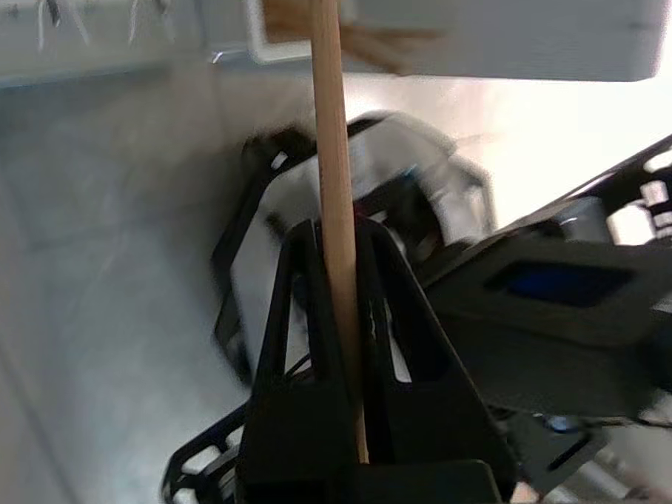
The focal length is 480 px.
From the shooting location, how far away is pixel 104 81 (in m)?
0.756

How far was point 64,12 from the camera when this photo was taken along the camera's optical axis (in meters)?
0.611

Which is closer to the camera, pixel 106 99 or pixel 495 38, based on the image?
pixel 495 38

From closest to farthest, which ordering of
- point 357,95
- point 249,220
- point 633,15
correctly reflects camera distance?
point 633,15
point 249,220
point 357,95

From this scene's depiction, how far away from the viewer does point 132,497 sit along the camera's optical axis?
1075mm

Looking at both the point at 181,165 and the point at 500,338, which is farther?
the point at 181,165

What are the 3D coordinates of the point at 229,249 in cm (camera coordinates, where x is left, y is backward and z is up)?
(16.9, -75.0, 0.5)

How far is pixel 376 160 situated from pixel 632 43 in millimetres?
603

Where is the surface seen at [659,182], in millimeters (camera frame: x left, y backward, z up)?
(-393, -620, 85)

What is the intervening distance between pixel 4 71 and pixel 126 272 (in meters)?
0.406

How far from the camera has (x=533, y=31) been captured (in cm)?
25.0

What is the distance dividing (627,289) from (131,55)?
2.180 feet

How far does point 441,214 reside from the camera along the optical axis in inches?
33.27

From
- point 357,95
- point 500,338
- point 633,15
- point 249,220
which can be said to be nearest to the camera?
point 633,15

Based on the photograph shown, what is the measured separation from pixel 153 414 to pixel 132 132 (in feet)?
2.007

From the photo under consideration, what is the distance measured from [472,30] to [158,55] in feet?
1.808

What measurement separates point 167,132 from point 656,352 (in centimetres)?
76.1

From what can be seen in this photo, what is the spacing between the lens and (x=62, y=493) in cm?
55.5

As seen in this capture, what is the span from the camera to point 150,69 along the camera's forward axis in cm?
77.8

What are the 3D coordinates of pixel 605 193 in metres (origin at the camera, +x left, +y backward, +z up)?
(-0.331, -0.622, 0.072)

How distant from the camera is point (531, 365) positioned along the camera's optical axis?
425mm

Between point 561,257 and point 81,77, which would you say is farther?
point 81,77

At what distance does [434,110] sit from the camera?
107.4 centimetres
